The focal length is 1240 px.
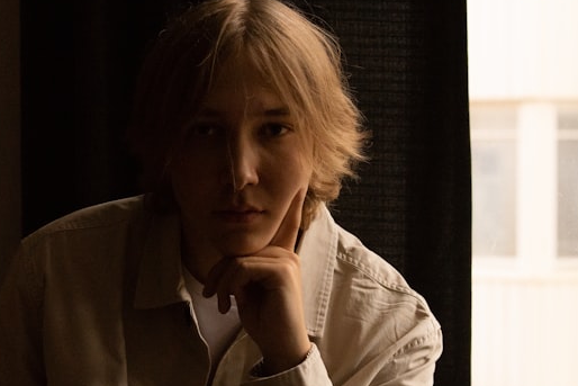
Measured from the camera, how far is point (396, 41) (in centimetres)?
198

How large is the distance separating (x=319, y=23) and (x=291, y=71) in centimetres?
57

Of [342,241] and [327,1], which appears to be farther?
[327,1]

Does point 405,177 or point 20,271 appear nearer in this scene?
point 20,271

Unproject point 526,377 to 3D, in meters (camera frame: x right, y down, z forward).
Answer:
(0.38, 0.30, 2.02)

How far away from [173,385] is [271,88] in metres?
0.38

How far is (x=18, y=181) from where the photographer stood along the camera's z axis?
7.60ft

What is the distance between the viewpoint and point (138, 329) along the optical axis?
4.99 ft

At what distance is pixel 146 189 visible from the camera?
162 cm

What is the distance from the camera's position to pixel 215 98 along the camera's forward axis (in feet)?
4.77

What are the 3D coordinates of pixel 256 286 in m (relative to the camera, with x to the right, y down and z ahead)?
(-0.04, 0.10, 1.39)

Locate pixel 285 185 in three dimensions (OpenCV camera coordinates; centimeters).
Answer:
(0, -1, 146)

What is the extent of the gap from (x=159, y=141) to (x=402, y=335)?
1.26ft

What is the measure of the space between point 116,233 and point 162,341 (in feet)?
0.53

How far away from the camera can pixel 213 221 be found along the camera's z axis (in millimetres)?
1459

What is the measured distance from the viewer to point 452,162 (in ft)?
6.40

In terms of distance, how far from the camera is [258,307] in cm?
138

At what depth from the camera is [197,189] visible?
147 centimetres

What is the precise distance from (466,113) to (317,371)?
74 cm

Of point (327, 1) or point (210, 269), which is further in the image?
point (327, 1)

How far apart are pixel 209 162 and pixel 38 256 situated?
257mm
